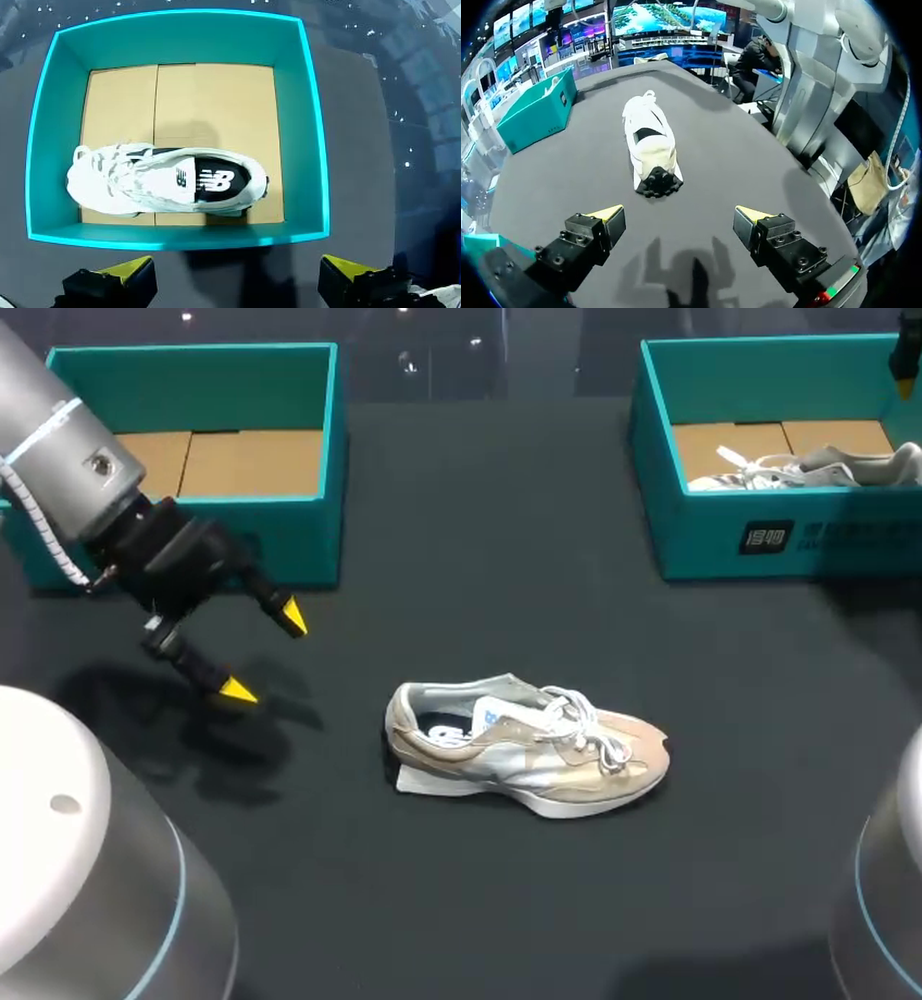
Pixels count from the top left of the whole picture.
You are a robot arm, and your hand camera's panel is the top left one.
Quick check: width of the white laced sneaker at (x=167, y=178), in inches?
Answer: 3.0 in
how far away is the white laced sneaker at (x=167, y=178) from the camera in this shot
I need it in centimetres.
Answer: 26.7 cm
